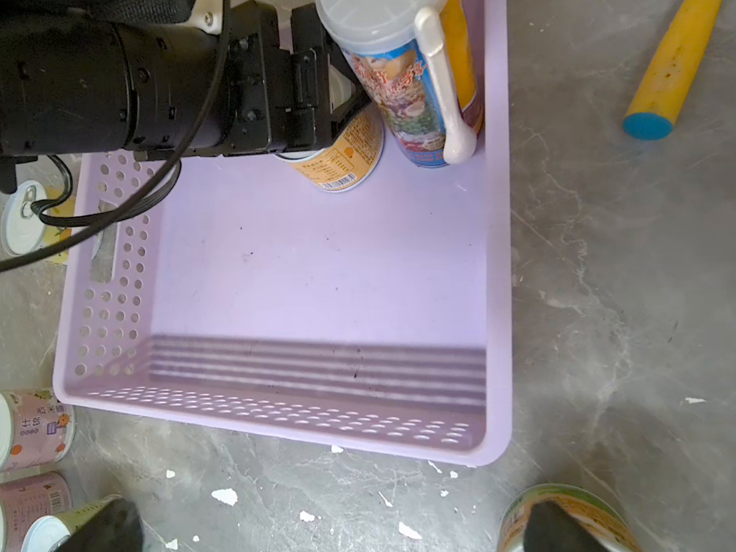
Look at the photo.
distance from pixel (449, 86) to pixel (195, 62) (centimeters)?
13.0 centimeters
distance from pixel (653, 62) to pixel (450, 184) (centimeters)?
13.3 centimeters
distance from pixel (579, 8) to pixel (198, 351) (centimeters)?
39.0 centimeters
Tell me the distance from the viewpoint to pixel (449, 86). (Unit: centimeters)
22.0 centimeters
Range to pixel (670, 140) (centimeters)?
28.1 centimeters
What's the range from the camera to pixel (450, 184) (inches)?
12.5 inches
